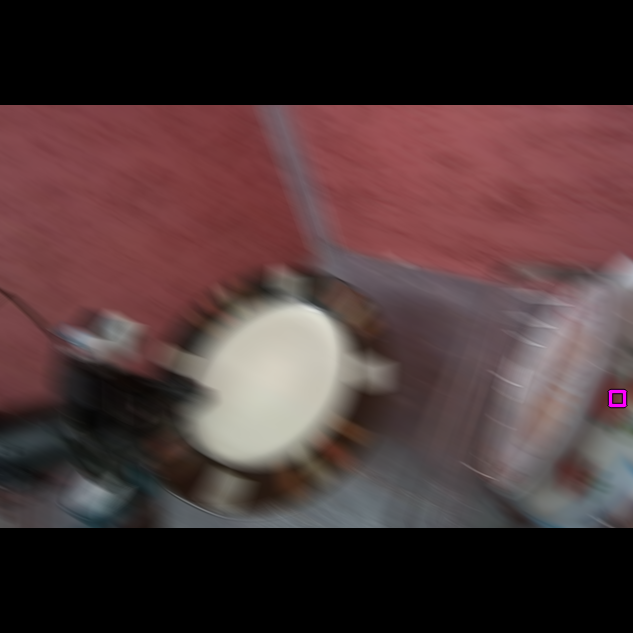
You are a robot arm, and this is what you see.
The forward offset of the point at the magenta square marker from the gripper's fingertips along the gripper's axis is 8.8 cm.
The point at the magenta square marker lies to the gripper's right.
